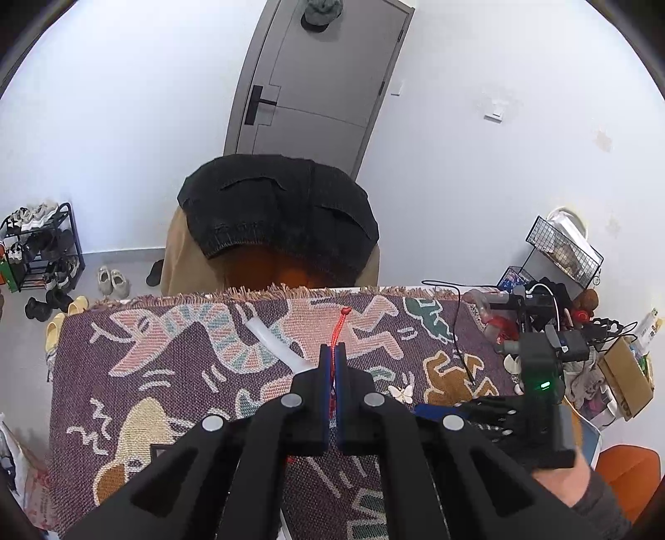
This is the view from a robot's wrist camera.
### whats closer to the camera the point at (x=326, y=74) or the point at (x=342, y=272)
The point at (x=342, y=272) is closer to the camera.

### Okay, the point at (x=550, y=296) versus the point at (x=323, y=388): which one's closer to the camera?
The point at (x=323, y=388) is closer to the camera.

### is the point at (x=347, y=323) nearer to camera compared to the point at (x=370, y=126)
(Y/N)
Y

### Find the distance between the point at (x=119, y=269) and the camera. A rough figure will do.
It's roughly 122 centimetres from the lens.

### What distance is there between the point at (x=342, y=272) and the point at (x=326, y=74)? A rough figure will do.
130 centimetres

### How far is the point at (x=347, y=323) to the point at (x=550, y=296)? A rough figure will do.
They're about 53 centimetres apart.

